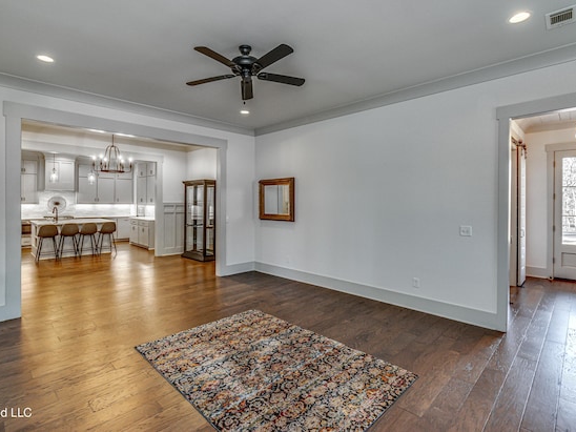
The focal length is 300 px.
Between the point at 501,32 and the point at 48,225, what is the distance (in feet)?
28.9

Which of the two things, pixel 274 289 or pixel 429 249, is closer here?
pixel 429 249

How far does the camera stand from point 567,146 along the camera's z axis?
5.48 metres

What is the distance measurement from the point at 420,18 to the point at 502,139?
176cm

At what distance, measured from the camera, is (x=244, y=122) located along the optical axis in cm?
572

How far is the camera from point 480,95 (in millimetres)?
3559

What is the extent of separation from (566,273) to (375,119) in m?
4.60

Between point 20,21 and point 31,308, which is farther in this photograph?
point 31,308

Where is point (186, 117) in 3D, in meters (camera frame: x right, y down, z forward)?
(-1.76, -1.71, 5.20)

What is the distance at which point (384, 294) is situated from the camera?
442 centimetres

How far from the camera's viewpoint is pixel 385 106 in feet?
14.3

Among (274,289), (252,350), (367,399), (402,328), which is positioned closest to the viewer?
(367,399)

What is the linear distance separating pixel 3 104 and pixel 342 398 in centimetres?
482

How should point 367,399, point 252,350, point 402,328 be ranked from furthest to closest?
1. point 402,328
2. point 252,350
3. point 367,399

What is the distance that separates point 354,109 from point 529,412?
3958mm

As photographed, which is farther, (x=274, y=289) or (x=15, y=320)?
(x=274, y=289)

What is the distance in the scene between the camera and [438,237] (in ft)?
12.8

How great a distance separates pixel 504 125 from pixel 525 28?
1.03 m

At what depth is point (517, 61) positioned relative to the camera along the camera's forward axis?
3251 millimetres

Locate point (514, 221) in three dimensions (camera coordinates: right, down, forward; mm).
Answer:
(3692, 85, 5036)

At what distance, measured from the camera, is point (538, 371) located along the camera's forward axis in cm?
265

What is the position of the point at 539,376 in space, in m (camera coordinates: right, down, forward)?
(2.09, 1.34, 2.57)

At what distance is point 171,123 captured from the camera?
5.05 meters
